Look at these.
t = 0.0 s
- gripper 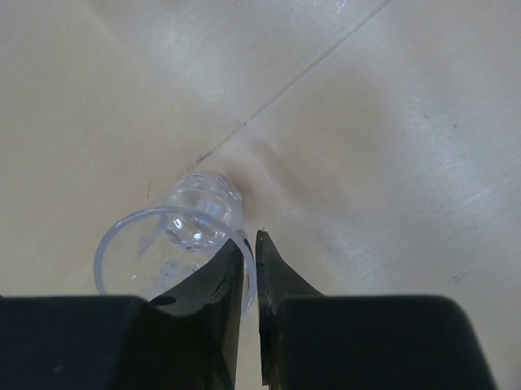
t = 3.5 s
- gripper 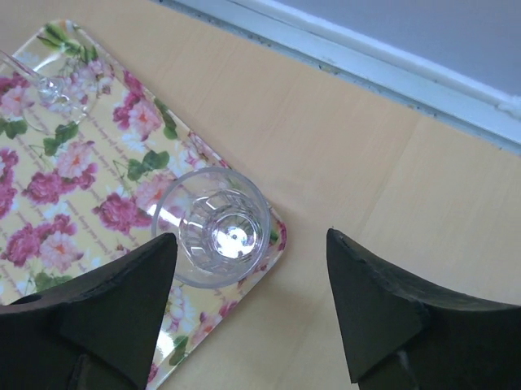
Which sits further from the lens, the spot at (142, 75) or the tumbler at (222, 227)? the spot at (142, 75)
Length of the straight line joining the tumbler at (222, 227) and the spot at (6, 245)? approx. 0.183 m
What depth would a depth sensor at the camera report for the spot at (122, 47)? approx. 0.288 m
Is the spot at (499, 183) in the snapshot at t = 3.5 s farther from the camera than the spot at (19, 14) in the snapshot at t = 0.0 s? yes
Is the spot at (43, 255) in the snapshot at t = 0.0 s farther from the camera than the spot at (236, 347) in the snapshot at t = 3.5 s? yes
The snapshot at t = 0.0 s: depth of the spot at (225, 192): approx. 0.191 m
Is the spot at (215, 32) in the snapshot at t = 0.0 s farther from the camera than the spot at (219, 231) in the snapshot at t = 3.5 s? no
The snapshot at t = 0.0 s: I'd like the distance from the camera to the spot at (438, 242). approx. 0.171 m
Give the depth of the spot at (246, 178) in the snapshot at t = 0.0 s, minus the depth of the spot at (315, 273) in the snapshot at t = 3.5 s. -0.040 m
